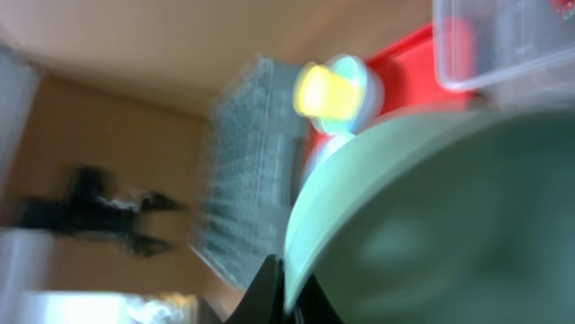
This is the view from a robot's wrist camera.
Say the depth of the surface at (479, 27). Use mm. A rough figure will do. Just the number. 280
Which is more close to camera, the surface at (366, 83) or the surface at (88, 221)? surface at (366, 83)
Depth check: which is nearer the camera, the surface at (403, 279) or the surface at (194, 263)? surface at (403, 279)
